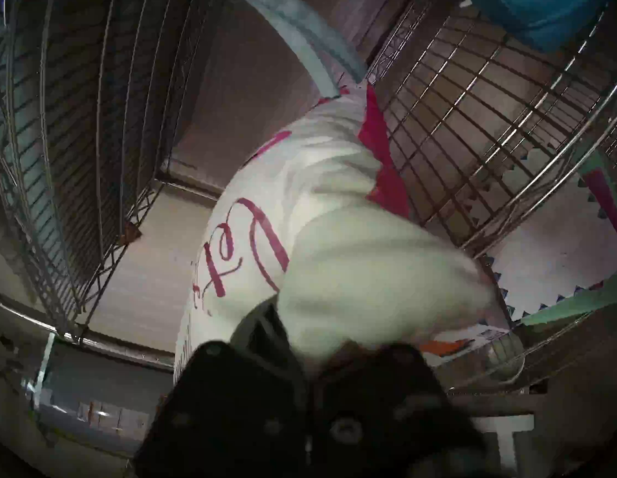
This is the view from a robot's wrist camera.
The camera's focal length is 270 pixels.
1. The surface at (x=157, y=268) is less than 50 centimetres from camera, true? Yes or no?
no
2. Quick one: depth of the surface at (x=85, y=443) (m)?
1.370
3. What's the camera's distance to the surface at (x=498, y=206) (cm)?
52.1
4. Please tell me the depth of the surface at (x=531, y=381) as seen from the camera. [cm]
71.5
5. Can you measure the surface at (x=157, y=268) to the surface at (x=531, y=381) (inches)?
55.7
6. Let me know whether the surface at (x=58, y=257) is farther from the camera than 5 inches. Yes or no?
yes
